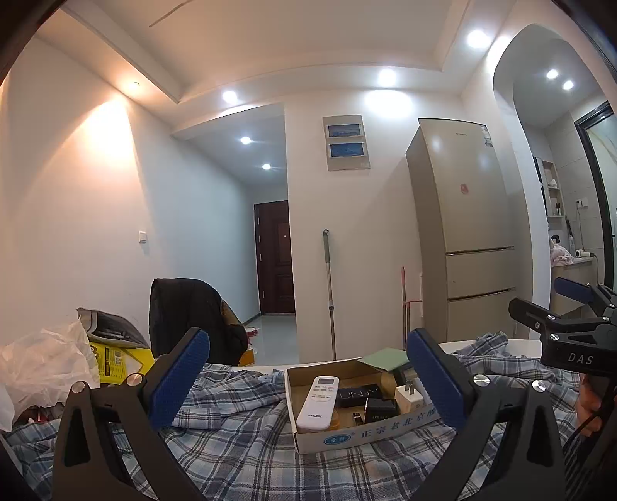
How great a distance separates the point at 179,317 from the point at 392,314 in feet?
4.691

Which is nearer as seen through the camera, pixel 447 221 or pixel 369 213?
pixel 447 221

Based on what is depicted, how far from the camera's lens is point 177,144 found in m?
2.149

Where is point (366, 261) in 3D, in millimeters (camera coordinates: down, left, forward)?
(79, -409, 1645)

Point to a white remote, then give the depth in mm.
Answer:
(318, 403), 266 mm

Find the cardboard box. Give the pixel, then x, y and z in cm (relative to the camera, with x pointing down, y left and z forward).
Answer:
(328, 438), at (20.8, -2.2, 20.2)

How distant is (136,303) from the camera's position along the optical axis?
4.964 ft

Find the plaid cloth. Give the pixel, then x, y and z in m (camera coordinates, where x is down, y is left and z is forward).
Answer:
[239, 451], at (0.244, 0.085, 0.202)

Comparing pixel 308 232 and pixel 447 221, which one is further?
pixel 308 232

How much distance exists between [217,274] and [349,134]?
2.340 m

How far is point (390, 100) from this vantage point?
1688 millimetres

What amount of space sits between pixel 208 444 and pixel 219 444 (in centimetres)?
1.5

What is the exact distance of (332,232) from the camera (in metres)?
1.700

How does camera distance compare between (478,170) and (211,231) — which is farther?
(211,231)

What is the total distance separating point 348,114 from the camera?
5.680 feet

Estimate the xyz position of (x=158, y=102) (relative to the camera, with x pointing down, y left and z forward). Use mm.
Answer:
(-1375, 1363, 1525)

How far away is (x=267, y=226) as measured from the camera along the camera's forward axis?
449.5cm

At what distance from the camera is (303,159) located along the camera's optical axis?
5.795ft

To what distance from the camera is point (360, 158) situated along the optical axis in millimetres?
1698

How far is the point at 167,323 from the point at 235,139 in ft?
7.223

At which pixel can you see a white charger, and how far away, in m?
(408,399), 0.233 m
